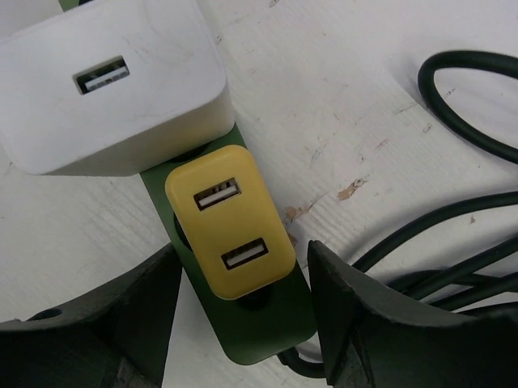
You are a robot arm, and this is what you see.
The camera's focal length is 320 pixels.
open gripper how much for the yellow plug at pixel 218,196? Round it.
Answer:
0.03 meters
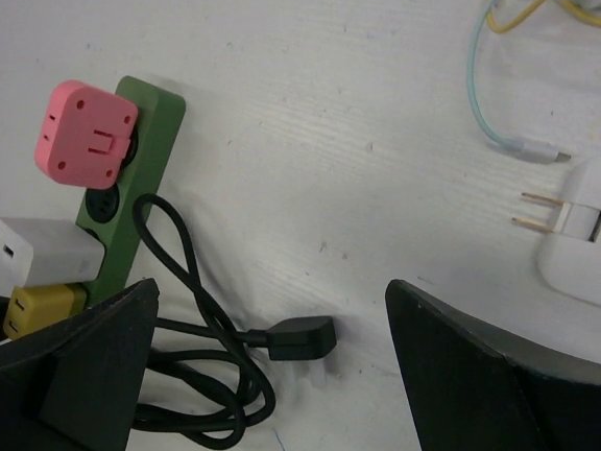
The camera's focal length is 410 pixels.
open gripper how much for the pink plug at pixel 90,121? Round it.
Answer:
0.05 meters
